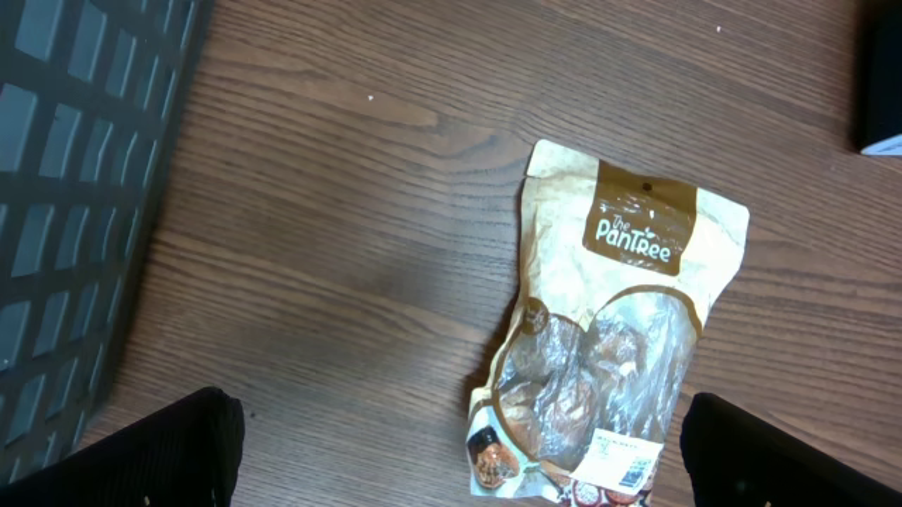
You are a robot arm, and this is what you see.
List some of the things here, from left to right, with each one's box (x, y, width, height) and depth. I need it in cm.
gray plastic basket: [0, 0, 213, 484]; 17.5 cm
plastic food packet: [467, 141, 281, 366]; 28.7 cm

